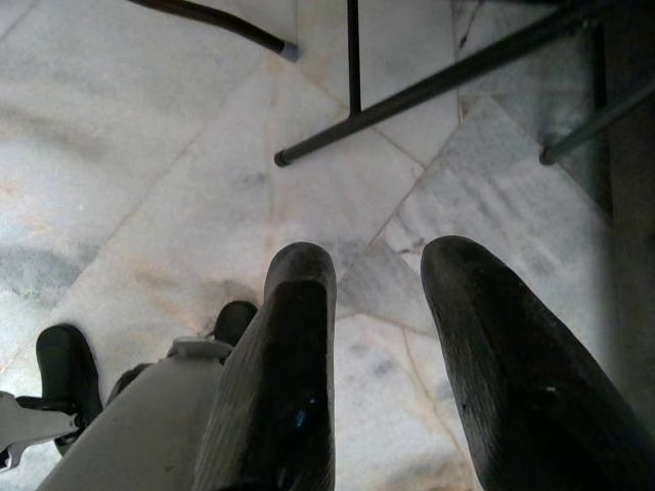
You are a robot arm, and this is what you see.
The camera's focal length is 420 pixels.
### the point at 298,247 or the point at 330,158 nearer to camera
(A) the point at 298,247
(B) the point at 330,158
A

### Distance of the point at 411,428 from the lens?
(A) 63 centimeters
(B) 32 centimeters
A

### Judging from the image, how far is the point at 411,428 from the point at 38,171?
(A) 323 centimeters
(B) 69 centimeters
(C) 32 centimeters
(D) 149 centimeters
B

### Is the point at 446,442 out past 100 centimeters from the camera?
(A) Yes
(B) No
B

